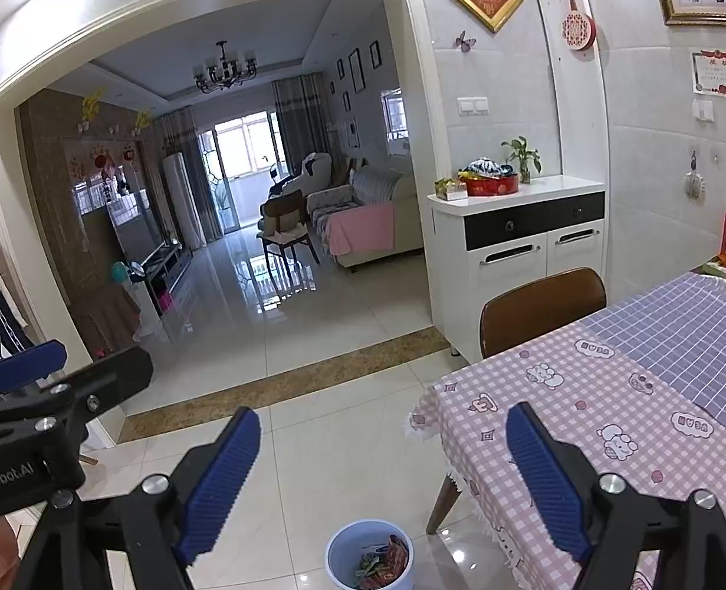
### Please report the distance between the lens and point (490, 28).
5 ft

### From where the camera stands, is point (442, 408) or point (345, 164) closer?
point (442, 408)

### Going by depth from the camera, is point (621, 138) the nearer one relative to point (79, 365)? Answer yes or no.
yes

